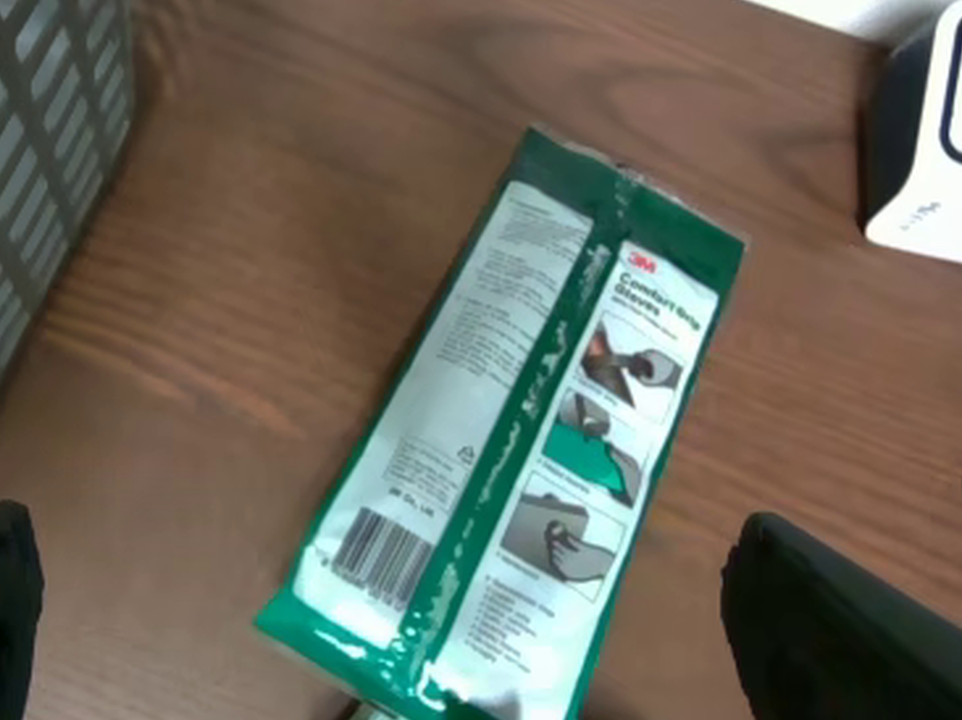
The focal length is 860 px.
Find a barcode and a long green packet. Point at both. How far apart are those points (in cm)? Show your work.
Barcode: at (379, 561), depth ≈ 36.3 cm
Long green packet: at (445, 597), depth ≈ 36.1 cm
Gap across the image ≈ 3.2 cm
Depth gap = 36.3 - 36.1 = 0.2 cm
Distance = sqrt(gap across the image^2 + depth gap^2) = sqrt(3.2^2 + 0.2^2) = 3.2 cm
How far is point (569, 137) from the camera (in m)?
0.491
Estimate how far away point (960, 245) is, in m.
0.473
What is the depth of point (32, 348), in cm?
41.2
